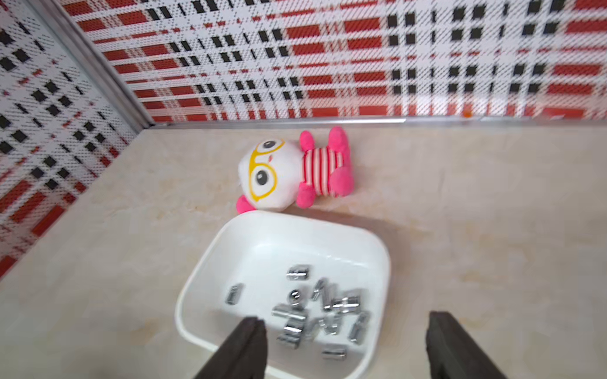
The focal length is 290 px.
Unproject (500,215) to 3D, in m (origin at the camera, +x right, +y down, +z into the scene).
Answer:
(0.285, 0.036, 0.392)

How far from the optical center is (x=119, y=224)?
629 mm

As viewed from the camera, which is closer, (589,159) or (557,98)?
(589,159)

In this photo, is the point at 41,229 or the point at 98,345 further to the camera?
the point at 41,229

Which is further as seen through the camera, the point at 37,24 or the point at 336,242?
the point at 37,24

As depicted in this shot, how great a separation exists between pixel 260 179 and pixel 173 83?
438 millimetres

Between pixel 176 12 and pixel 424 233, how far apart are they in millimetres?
609

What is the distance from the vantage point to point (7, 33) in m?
0.635

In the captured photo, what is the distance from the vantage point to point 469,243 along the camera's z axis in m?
0.383

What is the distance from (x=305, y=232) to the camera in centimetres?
42.3

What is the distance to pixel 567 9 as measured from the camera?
0.387m

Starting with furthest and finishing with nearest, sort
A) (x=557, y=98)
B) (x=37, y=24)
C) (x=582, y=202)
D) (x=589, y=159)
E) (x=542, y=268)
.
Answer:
(x=37, y=24) → (x=557, y=98) → (x=589, y=159) → (x=582, y=202) → (x=542, y=268)

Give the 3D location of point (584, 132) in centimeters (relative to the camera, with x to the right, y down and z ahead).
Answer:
(47.5, -8.9, 43.1)

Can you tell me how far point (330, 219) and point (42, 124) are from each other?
658 mm

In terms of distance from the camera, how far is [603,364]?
0.268 m

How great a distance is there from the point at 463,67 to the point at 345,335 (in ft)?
1.568

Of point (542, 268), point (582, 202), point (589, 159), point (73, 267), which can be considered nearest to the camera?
point (542, 268)

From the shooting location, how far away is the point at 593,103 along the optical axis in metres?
0.453

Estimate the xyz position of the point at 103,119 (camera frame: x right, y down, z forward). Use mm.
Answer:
(-496, -169, 808)

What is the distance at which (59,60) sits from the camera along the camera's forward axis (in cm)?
71.4

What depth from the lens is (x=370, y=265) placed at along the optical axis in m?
0.390

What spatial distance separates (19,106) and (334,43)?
643 mm

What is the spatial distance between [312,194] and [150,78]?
55.5 cm
